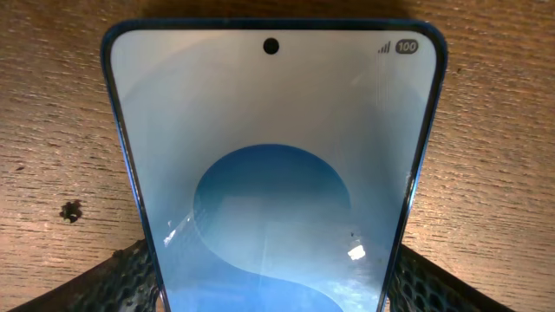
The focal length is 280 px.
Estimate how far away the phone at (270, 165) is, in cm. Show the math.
True span ≈ 7.4 cm
Endpoints: (127, 165), (421, 165)
Span in the image = 421 − 127 = 294 px
Distance = focal length × true span / span in the image = 280 × 7.4 / 294 = 7.0 cm
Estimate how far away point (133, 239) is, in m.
0.096
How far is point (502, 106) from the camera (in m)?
0.076
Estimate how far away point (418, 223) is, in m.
0.093
